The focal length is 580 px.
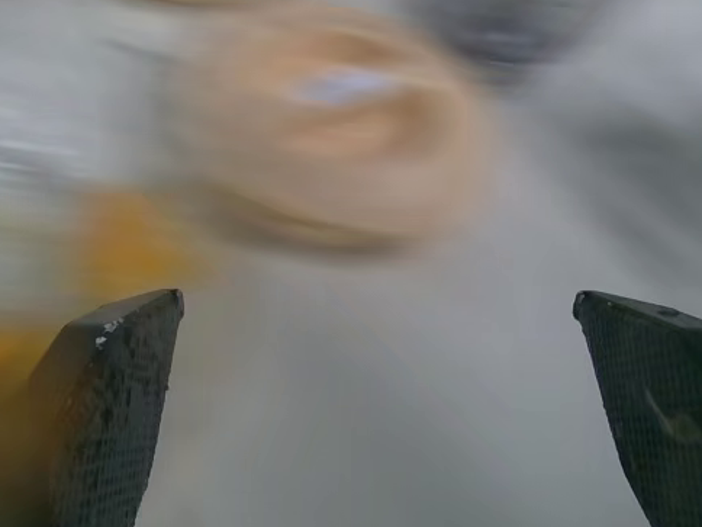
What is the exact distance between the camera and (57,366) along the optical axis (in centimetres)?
6.4

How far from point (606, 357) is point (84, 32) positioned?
0.932 ft

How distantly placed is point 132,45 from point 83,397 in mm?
260

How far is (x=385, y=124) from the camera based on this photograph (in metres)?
0.258

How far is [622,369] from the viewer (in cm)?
8.7

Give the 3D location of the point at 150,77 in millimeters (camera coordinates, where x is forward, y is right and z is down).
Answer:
(266, -95, -88)

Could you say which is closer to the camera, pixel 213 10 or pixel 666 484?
pixel 666 484

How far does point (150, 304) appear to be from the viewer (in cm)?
8.7

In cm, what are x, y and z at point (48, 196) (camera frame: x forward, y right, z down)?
(21.5, -11.7, -2.6)

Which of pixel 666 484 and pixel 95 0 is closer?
pixel 666 484

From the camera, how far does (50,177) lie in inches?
8.64

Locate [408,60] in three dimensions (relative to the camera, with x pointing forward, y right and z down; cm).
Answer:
(28.7, 2.8, -10.2)

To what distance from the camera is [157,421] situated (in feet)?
0.281

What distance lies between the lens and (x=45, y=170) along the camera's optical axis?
8.67 inches

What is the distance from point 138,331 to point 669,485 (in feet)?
0.239

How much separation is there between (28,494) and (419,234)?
208mm

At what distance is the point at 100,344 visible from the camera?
6.7 cm

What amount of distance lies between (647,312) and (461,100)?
0.215 metres

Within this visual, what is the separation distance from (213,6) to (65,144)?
11.1cm

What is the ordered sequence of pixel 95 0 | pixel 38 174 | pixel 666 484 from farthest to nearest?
pixel 95 0 → pixel 38 174 → pixel 666 484

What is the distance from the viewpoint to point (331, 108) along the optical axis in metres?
0.256

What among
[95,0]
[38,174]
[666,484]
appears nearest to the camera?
[666,484]
